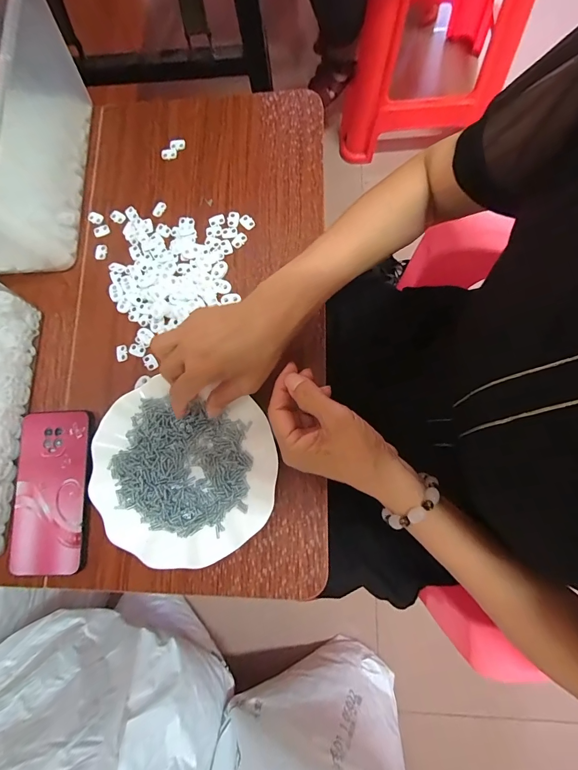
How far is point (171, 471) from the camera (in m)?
0.349
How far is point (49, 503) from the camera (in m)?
0.372
